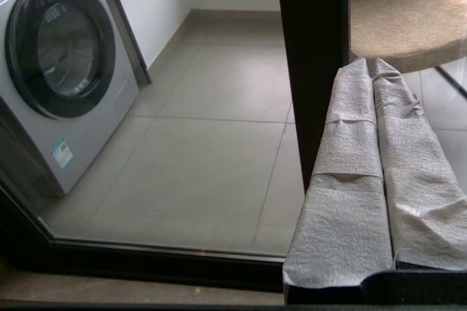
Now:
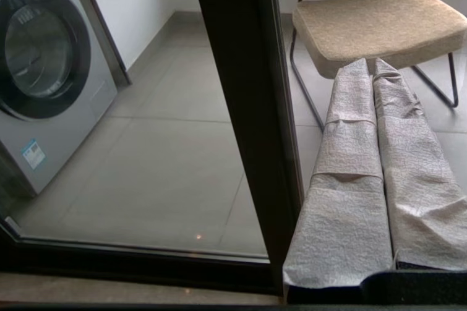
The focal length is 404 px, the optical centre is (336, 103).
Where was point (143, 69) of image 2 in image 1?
[162, 68]
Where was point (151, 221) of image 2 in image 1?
[181, 221]
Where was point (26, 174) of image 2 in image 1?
[55, 173]
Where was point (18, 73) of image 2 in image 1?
[47, 72]
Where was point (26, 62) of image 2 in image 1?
[53, 61]
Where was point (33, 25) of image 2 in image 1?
[59, 23]
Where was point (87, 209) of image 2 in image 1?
[116, 209]
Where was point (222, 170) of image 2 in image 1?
[251, 169]
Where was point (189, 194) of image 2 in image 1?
[218, 194]
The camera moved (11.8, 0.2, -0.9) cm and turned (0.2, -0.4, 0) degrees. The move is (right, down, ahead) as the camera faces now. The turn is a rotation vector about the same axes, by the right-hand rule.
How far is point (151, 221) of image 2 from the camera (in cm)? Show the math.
Same point in image 1: (181, 221)
Lens distortion: small
Corrected for the turn = (181, 221) rotated by (-0.2, 0.4, 0) degrees = (184, 222)
Disparity in x = 184 - 151 = 33 px
Pixels from centre = 184 - 336 = -152 px
Depth = (focal length · move right - pixels from centre · move ahead) / disparity = (404 · 11.8 - (-152) · (-0.9)) / 33 = (4767.2 - 136.8) / 33 = 4630.4 / 33 = 140.3 cm
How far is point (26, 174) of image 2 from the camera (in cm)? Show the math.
Same point in image 1: (55, 173)
Lens distortion: small
Corrected for the turn = (55, 173) rotated by (-0.2, 0.4, 0) degrees = (59, 174)
Disparity in x = 59 - 26 = 33 px
Pixels from centre = 59 - 336 = -277 px
Depth = (focal length · move right - pixels from centre · move ahead) / disparity = (404 · 11.8 - (-277) · (-0.9)) / 33 = (4767.2 - 249.3) / 33 = 4517.9 / 33 = 136.9 cm
